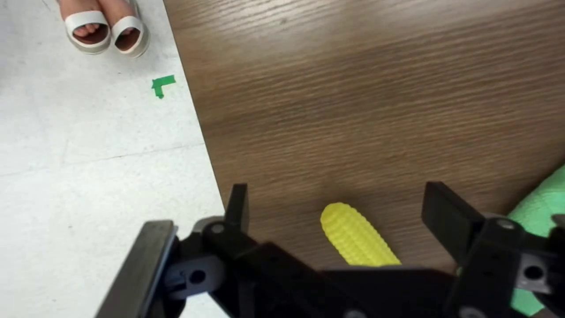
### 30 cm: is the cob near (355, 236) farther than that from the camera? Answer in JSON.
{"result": false}

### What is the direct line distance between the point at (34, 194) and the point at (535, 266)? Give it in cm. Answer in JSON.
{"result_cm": 132.3}

